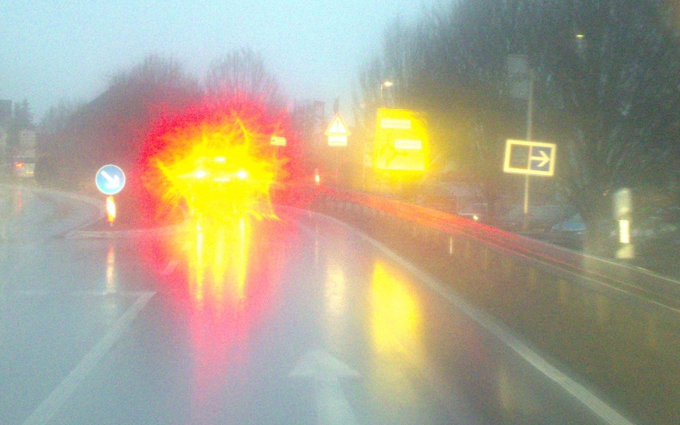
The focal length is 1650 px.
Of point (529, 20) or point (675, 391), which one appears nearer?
point (675, 391)

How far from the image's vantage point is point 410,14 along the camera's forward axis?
4622 cm

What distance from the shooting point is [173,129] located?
3333 centimetres

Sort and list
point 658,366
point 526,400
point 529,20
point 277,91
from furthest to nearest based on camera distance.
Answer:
point 277,91, point 529,20, point 526,400, point 658,366

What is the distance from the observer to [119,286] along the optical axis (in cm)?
3334

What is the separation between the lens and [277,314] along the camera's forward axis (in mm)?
64089

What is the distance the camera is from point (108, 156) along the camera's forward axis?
109 feet

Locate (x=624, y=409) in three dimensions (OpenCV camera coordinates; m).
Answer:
(1.79, 1.23, 10.43)

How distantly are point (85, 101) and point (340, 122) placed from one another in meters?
21.1

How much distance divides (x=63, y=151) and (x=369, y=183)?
70.4 ft

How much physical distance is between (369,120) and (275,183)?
4.19 metres

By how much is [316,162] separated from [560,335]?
127 ft

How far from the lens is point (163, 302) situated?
3336 centimetres

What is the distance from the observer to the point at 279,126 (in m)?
64.1

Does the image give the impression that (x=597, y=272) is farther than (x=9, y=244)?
No

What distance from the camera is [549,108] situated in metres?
24.4

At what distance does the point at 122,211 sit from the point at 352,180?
14.0m

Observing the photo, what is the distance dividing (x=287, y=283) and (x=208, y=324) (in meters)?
31.0

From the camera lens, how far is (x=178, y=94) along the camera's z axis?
109 ft

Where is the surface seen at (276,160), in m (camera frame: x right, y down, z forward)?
(-2.45, -2.02, 64.18)

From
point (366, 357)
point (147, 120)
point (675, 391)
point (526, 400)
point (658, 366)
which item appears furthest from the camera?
point (366, 357)

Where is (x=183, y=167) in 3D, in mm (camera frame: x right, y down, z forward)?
(-3167, -906, 33391)
